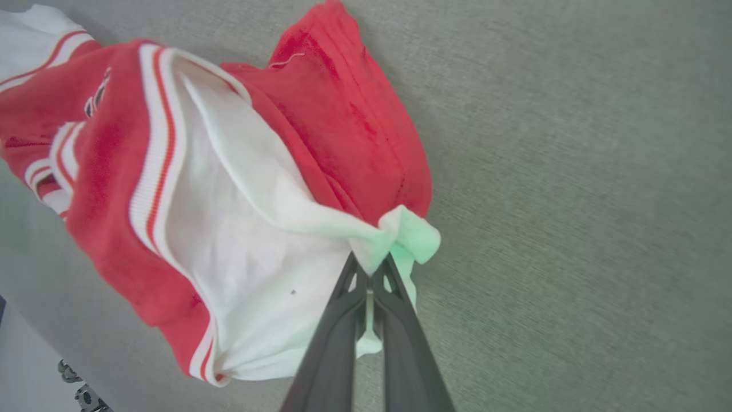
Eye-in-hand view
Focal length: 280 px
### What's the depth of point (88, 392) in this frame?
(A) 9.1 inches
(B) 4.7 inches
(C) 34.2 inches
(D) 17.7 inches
A

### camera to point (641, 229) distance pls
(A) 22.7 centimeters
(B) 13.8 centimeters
B

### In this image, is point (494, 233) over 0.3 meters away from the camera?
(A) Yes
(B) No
B

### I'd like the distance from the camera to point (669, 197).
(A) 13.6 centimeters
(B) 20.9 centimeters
A

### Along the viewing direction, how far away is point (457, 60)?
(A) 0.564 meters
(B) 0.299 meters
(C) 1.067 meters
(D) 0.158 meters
D

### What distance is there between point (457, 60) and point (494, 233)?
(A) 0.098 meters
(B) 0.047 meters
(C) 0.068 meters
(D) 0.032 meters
A

